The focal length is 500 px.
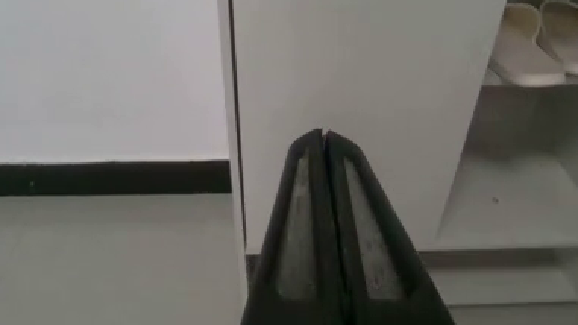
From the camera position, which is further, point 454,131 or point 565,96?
point 565,96

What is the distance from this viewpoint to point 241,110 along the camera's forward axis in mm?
459

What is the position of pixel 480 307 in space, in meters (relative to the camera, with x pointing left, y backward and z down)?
(-0.274, -0.715, 0.208)

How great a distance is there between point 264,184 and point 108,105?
356 millimetres

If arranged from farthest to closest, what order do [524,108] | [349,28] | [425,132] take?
1. [524,108]
2. [425,132]
3. [349,28]

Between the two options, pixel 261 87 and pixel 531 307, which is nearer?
pixel 261 87

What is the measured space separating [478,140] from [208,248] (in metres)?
0.451

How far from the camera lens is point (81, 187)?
0.832m

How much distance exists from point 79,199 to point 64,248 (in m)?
0.099

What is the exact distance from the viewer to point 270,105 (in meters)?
0.460

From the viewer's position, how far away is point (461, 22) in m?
0.427

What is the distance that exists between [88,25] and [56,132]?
0.197 metres

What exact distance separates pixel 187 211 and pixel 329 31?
0.490 m

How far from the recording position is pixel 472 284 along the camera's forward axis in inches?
28.32

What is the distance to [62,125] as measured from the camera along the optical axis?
76.8 cm

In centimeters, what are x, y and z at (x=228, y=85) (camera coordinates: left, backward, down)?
(5.4, -44.0, -6.7)

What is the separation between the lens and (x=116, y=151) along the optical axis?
0.800 metres

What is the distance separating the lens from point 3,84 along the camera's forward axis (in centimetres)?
72.0

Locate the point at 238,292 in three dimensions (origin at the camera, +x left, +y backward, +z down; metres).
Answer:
(0.073, -0.718, 0.187)

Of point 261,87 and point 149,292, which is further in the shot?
point 149,292

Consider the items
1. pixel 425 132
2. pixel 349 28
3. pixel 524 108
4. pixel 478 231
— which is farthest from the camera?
pixel 524 108

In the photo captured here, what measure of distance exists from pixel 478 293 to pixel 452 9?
17.71 inches

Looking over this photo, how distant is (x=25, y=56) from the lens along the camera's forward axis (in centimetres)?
69.6
